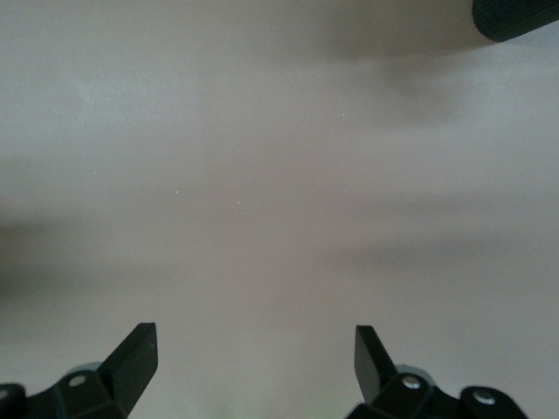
How far from the camera would you say the surface at 120,370 is? Answer in inches. Roughly is fine. 5 inches
Need to know if the surface at 377,369 is further from the camera than the surface at 108,227. Reply YES or NO. NO
What is the direct line distance between the surface at 17,155 and the surface at 458,92? Answer in inches. Roughly is fine. 27 inches
In this picture, how far from the camera is the surface at 458,92? Answer in inches. Roughly is fine. 20 inches
How far back from the lens is the surface at 17,155? Answer in inches. Roughly is fine. 21 inches
